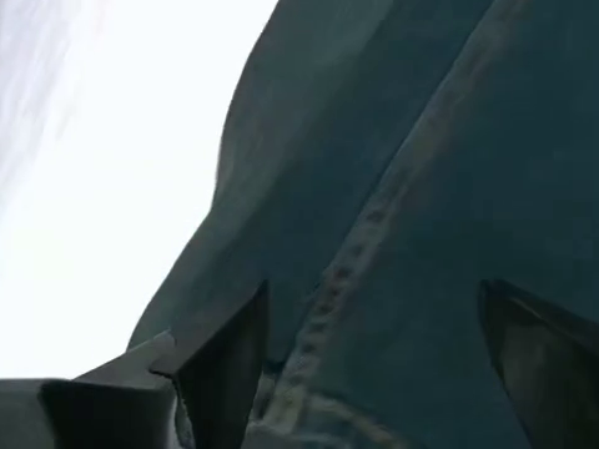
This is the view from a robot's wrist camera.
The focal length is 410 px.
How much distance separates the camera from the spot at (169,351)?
68 mm.

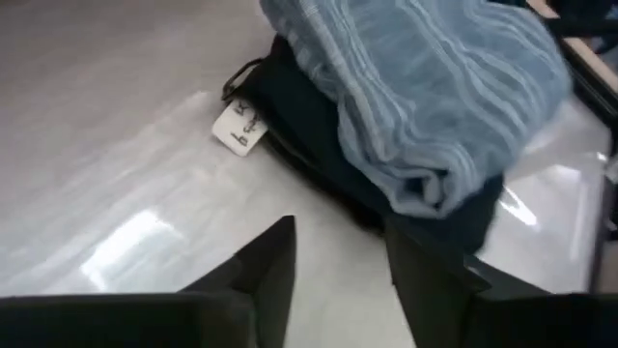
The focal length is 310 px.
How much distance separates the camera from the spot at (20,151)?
199 mm.

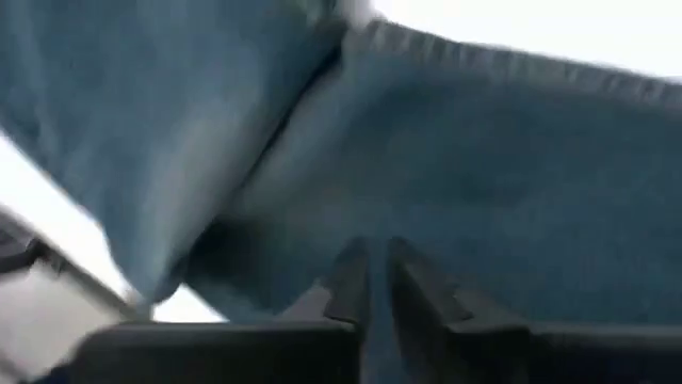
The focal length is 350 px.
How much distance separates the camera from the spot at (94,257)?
274 mm.

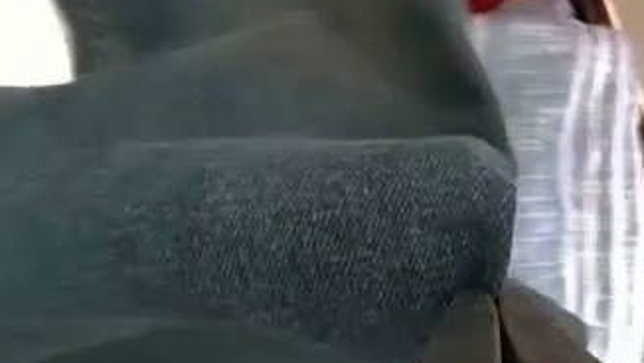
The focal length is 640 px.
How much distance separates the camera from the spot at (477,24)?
352 mm.

